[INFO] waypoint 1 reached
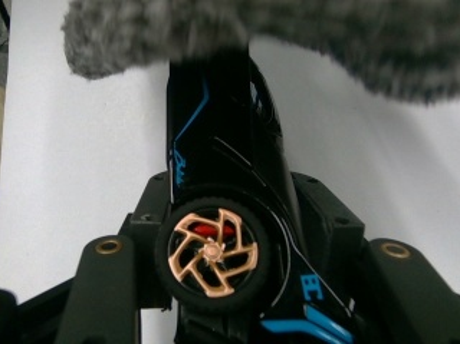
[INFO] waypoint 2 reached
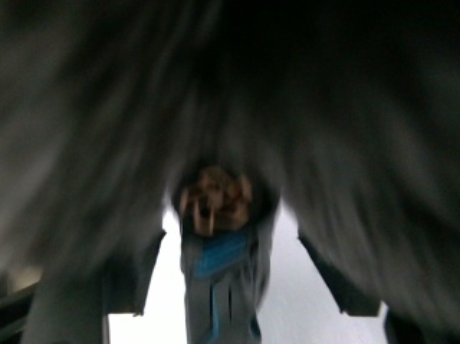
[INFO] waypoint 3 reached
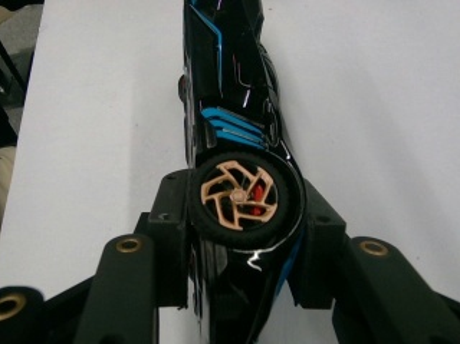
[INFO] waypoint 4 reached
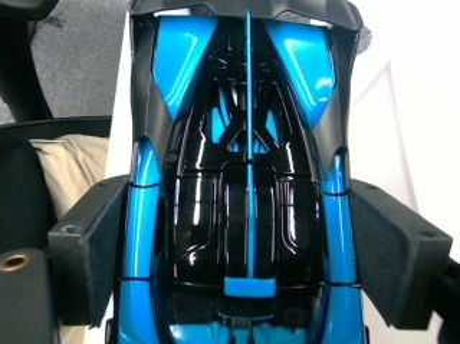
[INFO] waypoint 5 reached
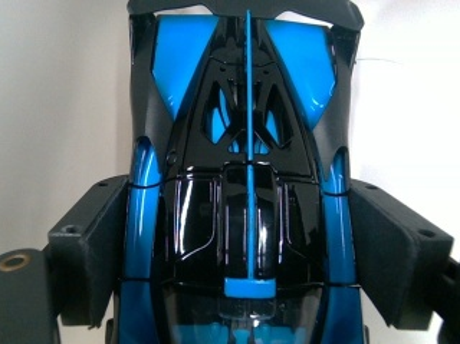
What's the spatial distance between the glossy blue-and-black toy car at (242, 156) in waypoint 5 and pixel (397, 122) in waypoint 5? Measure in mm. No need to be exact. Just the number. 104
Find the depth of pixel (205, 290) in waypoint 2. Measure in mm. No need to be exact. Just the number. 78
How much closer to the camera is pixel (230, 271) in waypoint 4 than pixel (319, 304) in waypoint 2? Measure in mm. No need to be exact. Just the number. 116
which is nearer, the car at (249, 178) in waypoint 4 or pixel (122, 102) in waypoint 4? car at (249, 178) in waypoint 4
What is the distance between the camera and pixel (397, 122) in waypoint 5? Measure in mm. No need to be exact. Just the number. 145
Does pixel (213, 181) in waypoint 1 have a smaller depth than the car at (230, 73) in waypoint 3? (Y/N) Y
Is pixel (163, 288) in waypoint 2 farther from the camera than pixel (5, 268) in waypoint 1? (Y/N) Y
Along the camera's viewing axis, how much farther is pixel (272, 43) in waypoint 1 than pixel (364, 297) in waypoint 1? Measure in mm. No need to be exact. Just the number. 112
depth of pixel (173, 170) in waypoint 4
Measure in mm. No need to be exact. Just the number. 73
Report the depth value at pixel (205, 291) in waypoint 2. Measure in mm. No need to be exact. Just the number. 78
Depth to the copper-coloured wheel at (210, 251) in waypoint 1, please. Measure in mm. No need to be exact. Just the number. 65
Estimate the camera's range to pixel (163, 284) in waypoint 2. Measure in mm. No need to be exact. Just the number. 186
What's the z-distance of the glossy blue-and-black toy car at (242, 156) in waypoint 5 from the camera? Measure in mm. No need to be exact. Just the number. 71
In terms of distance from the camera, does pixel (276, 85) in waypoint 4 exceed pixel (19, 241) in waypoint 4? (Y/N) N
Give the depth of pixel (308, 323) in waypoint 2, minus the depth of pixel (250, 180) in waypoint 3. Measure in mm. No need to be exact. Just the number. 93
